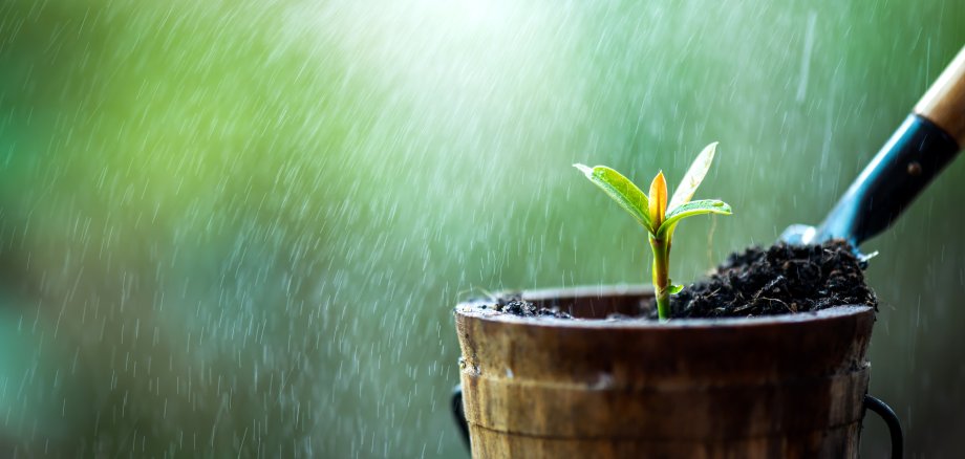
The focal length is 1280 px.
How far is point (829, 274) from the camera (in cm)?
48.5
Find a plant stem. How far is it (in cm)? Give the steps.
Pixel: (662, 276)
Opposite edges: (660, 239), (664, 320)
Size in pixels = √((664 − 660)² + (320 − 239)²) = 81 px
Real size ≈ 3.0 cm
Distance from the camera = focal length × real size ÷ size in pixels = 1280 × 3.0 ÷ 81 = 47.4 cm
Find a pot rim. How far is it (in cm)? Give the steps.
Pixel: (636, 322)
Opposite edges: (456, 306), (872, 312)
Size in pixels = √((872 − 456)² + (312 − 306)²) = 416 px
Real size ≈ 14.3 cm
Distance from the camera = focal length × real size ÷ size in pixels = 1280 × 14.3 ÷ 416 = 44.0 cm
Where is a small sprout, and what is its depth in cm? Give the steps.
Pixel: (661, 212)
Opposite edges: (657, 174), (667, 317)
Size in pixels = √((667 − 657)² + (317 − 174)²) = 143 px
Real size ≈ 5.3 cm
Distance from the camera = focal length × real size ÷ size in pixels = 1280 × 5.3 ÷ 143 = 47.4 cm
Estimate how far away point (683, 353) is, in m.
0.41
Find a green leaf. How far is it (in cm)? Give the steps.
Pixel: (620, 192)
Opposite edges: (573, 165), (652, 228)
Size in pixels = √((652 − 573)² + (228 − 165)²) = 101 px
Real size ≈ 3.7 cm
Distance from the camera = focal length × real size ÷ size in pixels = 1280 × 3.7 ÷ 101 = 46.9 cm
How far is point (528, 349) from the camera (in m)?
0.43
